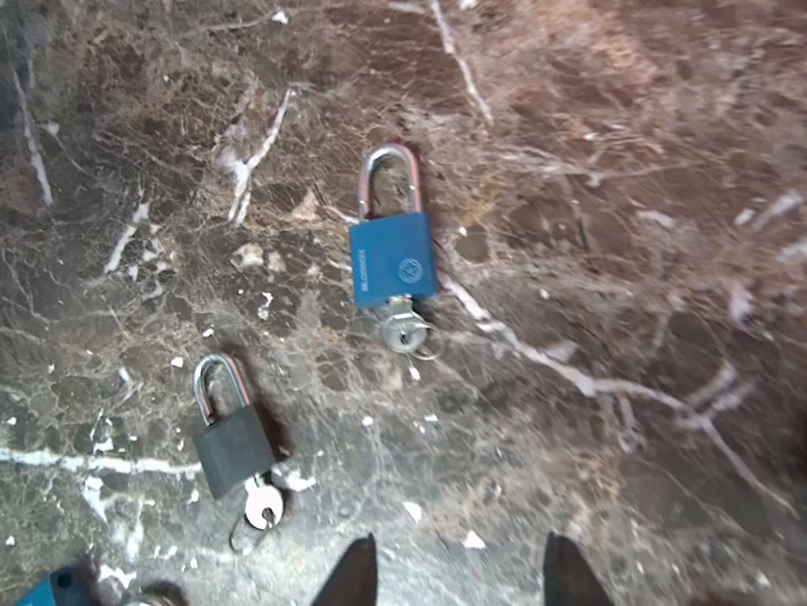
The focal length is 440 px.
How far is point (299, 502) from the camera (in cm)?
19.7
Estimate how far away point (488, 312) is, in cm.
19.7
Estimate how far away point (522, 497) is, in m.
0.184
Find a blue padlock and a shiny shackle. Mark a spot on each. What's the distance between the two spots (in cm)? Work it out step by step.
Blue padlock: at (394, 255), depth ≈ 19.2 cm
Shiny shackle: at (219, 359), depth ≈ 20.4 cm
Difference in the image plane ≈ 9.3 cm
Depth difference = 20.4 - 19.2 = 1.2 cm
Straight-line distance = sqrt(difference in the image plane^2 + depth difference^2) = sqrt(9.3^2 + 1.2^2) = 9.4 cm
